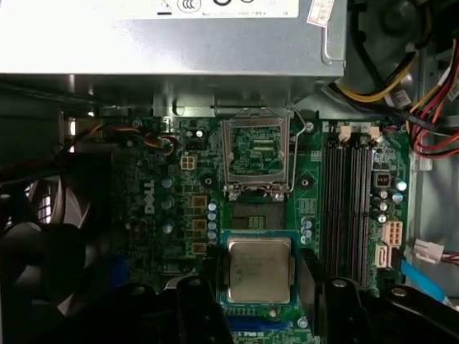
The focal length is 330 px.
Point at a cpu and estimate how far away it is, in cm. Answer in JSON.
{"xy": [258, 266], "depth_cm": 15.9}
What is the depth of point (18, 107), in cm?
16.6
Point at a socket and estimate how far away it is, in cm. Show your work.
Position in the image: (255, 153)
Opposite edges: (254, 118), (257, 184)
Apparent span = √((257 − 254)² + (184 − 118)²) = 66 px
Actual span ≈ 5.1 cm
Depth = focal length × actual span ÷ apparent span = 330 × 5.1 ÷ 66 = 25.5 cm
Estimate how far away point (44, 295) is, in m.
0.146
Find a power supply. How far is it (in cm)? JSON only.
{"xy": [109, 50], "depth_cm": 10.8}
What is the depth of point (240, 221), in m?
0.254
